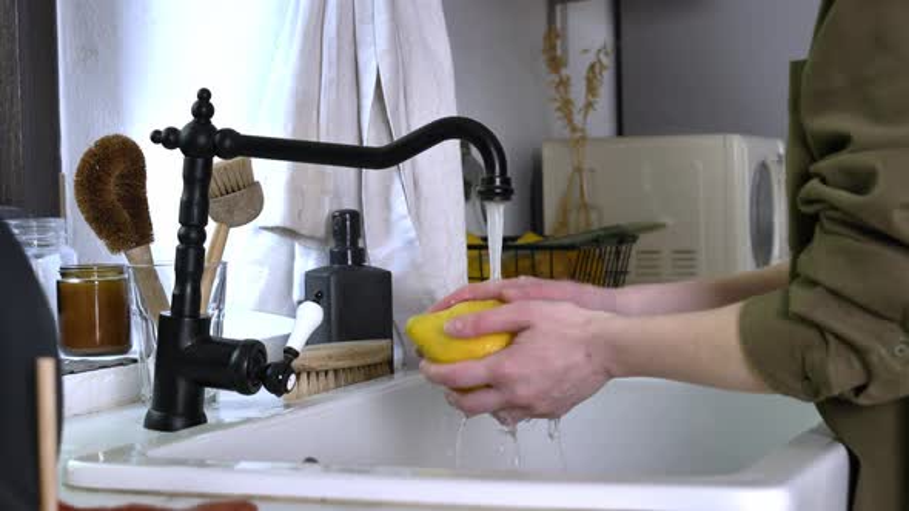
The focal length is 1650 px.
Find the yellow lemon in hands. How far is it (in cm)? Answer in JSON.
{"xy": [453, 345], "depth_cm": 133.4}
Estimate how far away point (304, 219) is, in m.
1.779
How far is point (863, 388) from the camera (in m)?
1.193
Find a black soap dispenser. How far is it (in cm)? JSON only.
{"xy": [350, 288], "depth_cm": 169.7}
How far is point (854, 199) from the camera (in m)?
1.169
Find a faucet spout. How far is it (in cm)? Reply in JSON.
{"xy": [188, 323], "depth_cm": 141.6}
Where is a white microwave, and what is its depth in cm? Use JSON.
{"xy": [681, 196], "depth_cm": 282.1}
